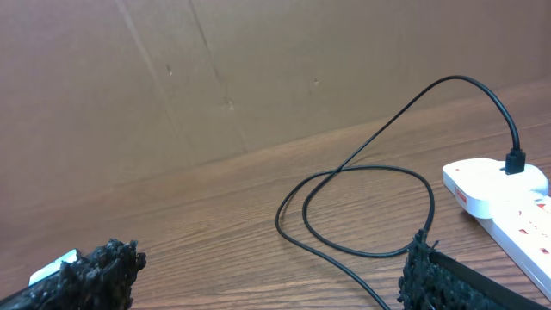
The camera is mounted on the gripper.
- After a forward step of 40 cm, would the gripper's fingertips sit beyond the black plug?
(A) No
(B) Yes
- (B)
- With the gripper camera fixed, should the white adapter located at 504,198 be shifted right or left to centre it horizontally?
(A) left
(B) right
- (A)
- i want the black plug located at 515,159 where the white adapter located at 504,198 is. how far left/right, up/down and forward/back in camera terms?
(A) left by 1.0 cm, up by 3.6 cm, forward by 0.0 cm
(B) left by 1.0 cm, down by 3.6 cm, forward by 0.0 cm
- (B)
